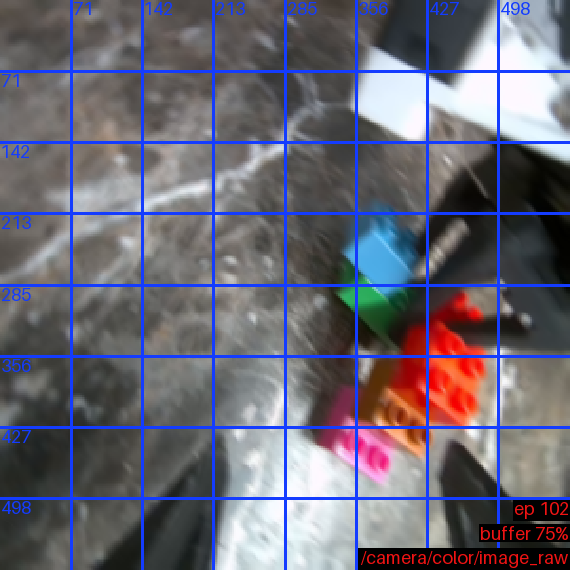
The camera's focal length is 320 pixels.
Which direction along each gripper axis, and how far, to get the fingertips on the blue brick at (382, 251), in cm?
Right by 2.5 cm, then up by 3.1 cm, then forward by 7.5 cm

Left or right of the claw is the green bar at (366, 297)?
Right

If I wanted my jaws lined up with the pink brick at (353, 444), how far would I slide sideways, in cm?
Right by 1.2 cm

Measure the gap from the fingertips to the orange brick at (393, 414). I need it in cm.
~5.2 cm

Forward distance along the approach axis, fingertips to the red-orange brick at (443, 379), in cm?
~4.2 cm

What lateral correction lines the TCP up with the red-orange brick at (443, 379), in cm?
Right by 5.0 cm

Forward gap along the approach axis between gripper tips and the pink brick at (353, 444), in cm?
~3.7 cm

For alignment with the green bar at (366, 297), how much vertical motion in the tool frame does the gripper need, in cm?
Up by 0.5 cm

